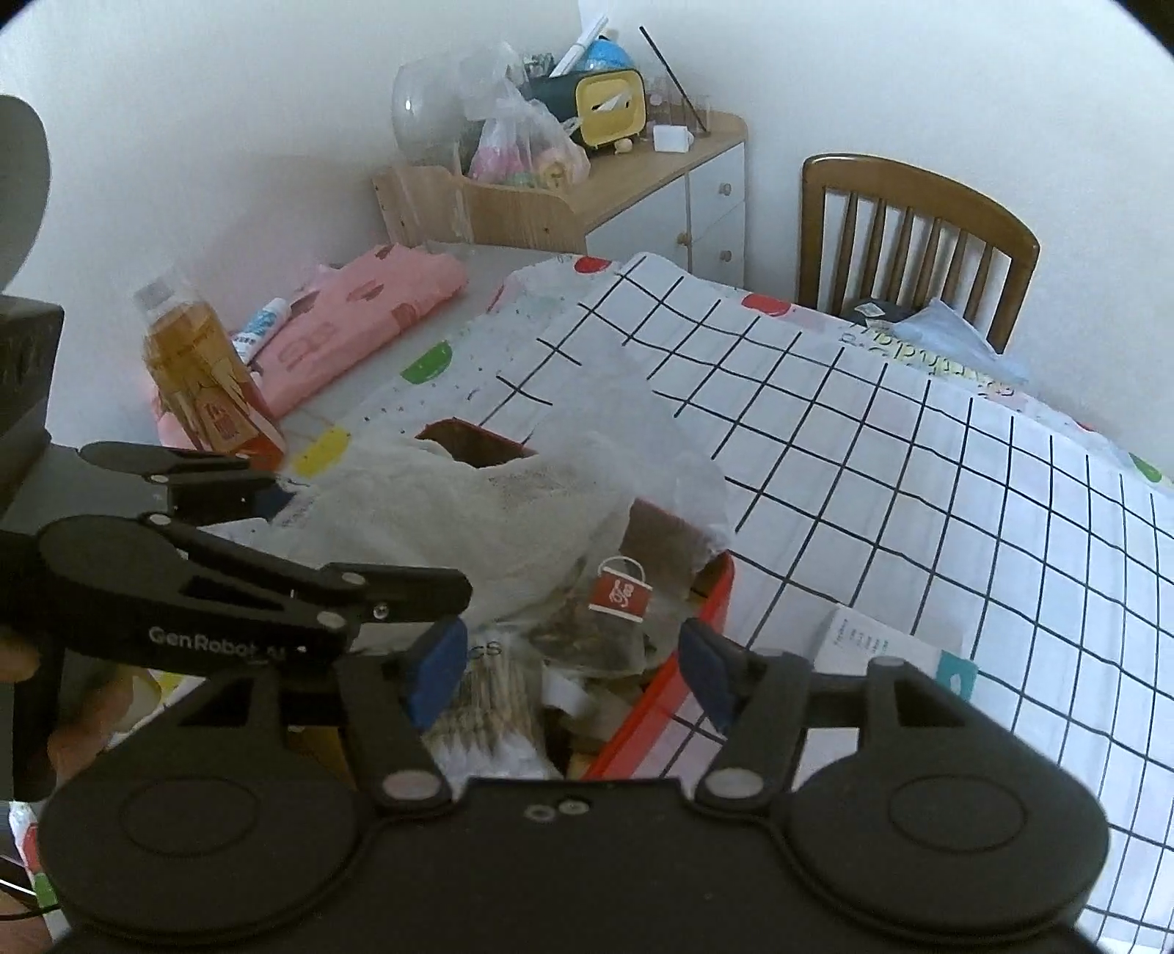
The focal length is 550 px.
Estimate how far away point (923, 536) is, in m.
0.272
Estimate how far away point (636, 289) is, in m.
0.434
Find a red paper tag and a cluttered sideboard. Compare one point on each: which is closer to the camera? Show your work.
Red paper tag: at (617, 594), depth ~ 19.9 cm
Cluttered sideboard: at (679, 207), depth ~ 71.7 cm
Depths: 19.9 < 71.7
Closer: red paper tag
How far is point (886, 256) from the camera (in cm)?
83.1
